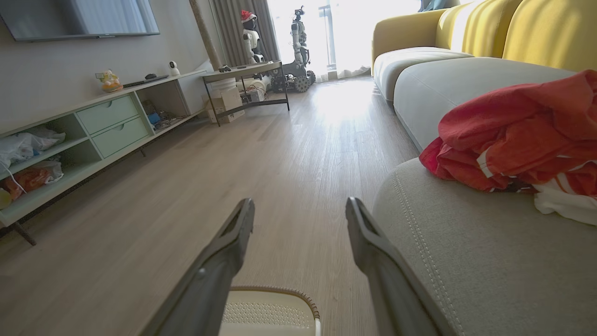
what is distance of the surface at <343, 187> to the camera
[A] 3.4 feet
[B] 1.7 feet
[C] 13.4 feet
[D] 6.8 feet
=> A
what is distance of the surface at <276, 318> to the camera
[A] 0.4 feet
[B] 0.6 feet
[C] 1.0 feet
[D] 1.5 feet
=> D
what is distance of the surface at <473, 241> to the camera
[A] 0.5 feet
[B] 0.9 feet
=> B
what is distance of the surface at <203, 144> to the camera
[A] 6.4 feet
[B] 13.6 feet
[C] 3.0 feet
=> A
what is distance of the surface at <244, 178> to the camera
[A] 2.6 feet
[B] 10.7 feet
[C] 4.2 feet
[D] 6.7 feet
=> C
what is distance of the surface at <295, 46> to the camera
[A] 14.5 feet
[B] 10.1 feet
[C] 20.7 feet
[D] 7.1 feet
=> B
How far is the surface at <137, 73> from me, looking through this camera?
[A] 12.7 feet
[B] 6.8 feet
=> B
